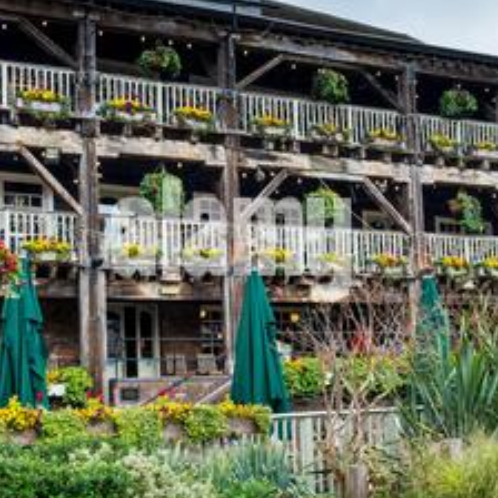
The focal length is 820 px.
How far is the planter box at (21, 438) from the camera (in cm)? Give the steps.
Edge pixels: (10, 440), (37, 437)
Real size ≈ 29.8 cm
Apparent size = √((37 - 10)² + (440 - 437)²) = 27 px
Depth = focal length × real size / apparent size = 820 × 29.8 / 27 = 905.0 cm
